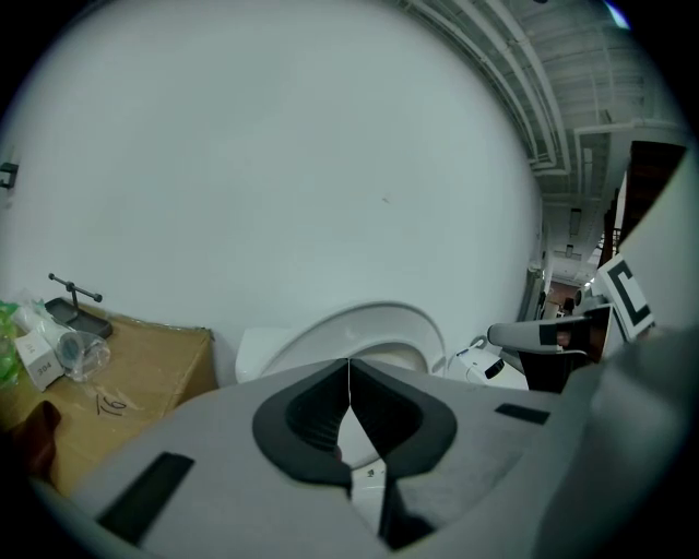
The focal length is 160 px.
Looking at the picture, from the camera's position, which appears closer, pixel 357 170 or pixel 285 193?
pixel 285 193

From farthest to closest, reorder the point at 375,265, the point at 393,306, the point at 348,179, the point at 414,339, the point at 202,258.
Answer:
the point at 375,265
the point at 348,179
the point at 202,258
the point at 414,339
the point at 393,306

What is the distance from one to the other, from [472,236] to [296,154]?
75.3 cm

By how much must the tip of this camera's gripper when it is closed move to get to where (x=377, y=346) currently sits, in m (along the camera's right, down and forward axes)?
(0.031, 0.037, 0.101)

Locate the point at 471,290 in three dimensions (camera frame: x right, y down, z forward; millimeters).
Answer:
(602, 57, 701)

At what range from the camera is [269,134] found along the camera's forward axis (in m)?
0.278

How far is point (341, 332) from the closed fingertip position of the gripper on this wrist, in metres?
0.080

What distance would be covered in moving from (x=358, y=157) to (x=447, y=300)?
61.2cm

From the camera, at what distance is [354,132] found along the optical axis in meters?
0.352

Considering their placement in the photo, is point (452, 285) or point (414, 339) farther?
point (452, 285)

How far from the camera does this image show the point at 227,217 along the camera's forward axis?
0.942ft

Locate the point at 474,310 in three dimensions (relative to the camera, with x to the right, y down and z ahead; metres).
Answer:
(0.678, 0.169, 0.756)

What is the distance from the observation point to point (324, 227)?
0.376 meters

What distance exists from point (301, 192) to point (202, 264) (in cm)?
26.8

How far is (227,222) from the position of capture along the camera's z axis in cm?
28.9

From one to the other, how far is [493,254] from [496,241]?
0.087m

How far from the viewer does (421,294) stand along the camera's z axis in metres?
0.549

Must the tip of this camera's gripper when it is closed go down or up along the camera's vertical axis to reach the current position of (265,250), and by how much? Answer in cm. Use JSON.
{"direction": "up", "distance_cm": 11.6}

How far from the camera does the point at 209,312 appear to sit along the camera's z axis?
0.303 meters

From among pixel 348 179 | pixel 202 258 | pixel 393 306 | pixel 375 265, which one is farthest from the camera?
pixel 375 265

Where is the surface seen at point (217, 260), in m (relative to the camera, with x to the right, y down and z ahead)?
(-0.275, -0.040, 0.295)

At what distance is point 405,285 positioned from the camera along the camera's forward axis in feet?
1.678

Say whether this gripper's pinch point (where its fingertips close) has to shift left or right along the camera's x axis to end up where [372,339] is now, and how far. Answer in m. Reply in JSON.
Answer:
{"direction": "right", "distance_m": 0.024}

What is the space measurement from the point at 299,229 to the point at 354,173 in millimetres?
203

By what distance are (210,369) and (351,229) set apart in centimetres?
47.7

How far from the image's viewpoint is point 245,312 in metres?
0.338

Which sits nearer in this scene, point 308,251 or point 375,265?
point 308,251
